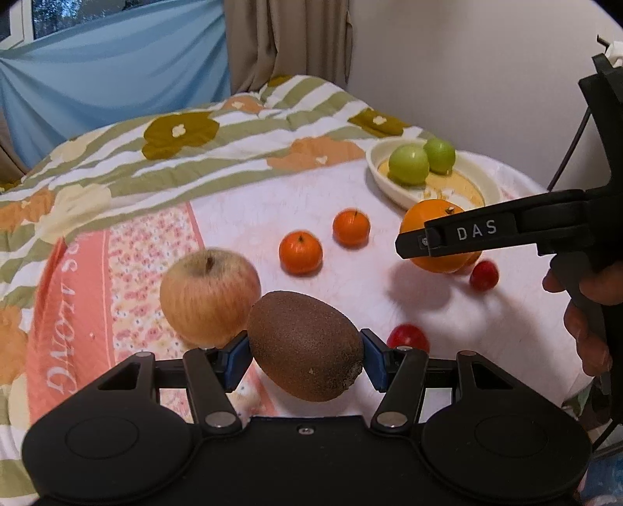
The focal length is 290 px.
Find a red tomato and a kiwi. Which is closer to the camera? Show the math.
Red tomato: at (405, 334), depth ≈ 19.6 cm
Kiwi: at (303, 343), depth ≈ 12.2 cm
Compare the depths: 12.2 < 19.6
Closer: kiwi
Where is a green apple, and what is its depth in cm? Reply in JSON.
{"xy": [407, 162], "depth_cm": 33.2}
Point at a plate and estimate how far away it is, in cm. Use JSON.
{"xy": [468, 187], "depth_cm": 37.0}
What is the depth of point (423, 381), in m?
0.079
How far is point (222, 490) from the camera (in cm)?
4.0
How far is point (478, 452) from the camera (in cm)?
4.4
